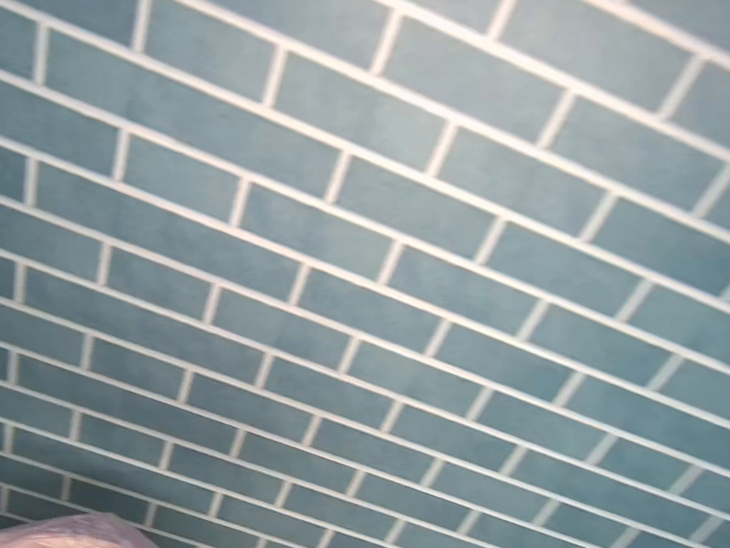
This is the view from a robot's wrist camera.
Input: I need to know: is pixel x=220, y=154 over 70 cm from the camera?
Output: No.
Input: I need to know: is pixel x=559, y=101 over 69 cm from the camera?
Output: No.
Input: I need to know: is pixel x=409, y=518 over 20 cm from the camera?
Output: Yes.
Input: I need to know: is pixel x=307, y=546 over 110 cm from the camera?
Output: No.
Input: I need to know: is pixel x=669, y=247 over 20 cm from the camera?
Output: Yes.
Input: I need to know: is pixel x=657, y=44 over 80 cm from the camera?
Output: No.
